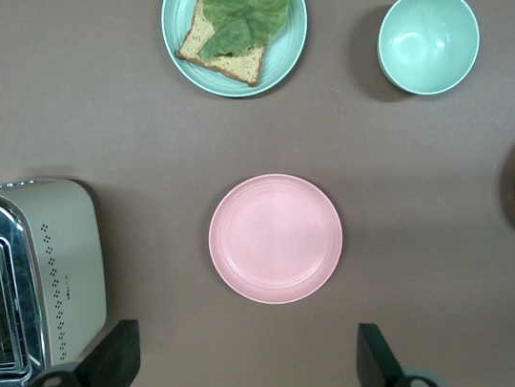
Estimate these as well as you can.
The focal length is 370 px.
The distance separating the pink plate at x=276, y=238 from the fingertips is 0.405m.
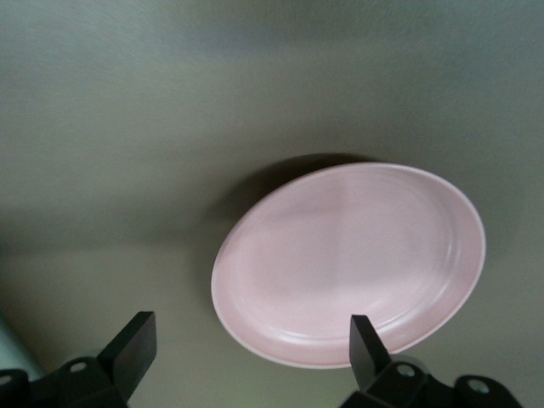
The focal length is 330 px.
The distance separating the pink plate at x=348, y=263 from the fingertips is 0.113m.
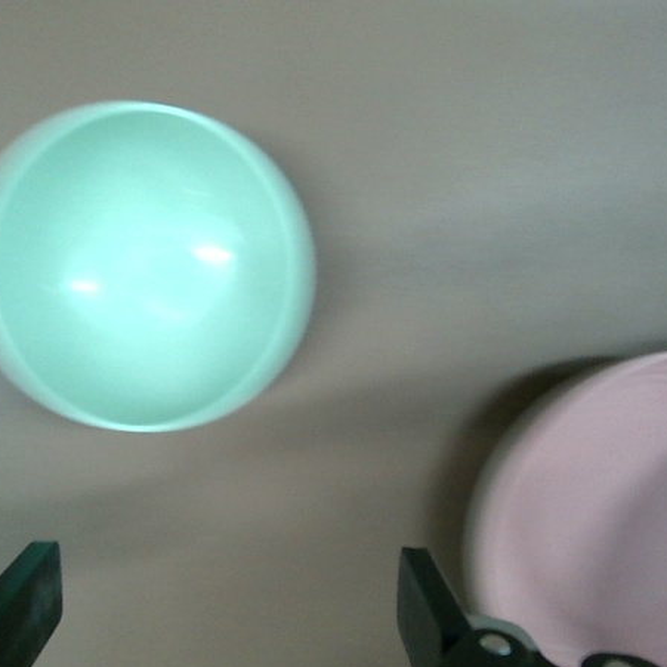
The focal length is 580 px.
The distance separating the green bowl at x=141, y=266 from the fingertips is 0.161m.
